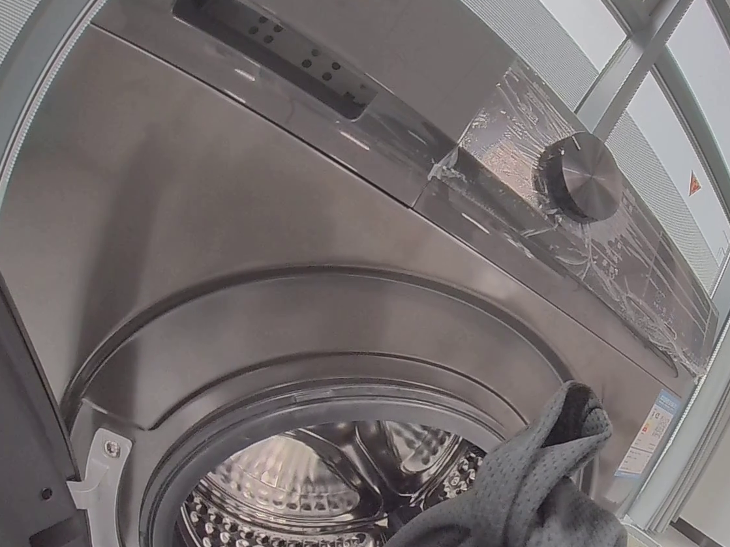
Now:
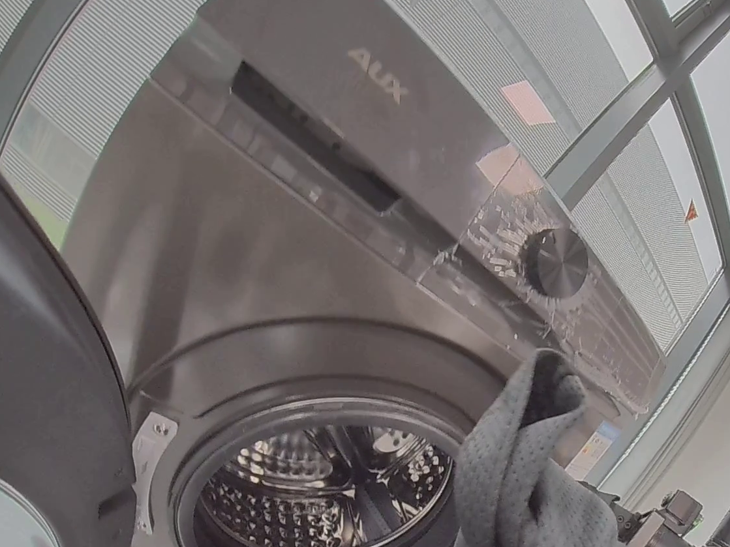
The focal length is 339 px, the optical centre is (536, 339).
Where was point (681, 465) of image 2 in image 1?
[727, 447]
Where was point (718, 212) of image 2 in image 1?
[720, 180]
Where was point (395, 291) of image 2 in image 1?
[391, 226]
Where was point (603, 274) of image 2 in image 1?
[637, 202]
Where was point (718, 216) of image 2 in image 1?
[721, 184]
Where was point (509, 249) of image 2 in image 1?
[524, 162]
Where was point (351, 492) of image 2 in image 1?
[384, 522]
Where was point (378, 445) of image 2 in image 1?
[406, 465]
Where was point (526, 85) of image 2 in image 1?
hidden
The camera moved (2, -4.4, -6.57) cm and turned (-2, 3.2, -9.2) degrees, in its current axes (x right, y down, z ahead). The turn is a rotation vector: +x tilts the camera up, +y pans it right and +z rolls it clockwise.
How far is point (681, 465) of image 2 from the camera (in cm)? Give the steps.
Same point in image 1: (727, 447)
Lens distortion: too large to triangulate
Estimated depth ≈ 228.7 cm
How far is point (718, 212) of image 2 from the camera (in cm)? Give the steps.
Same point in image 1: (720, 180)
Lens distortion: too large to triangulate
Estimated depth ≈ 173.5 cm
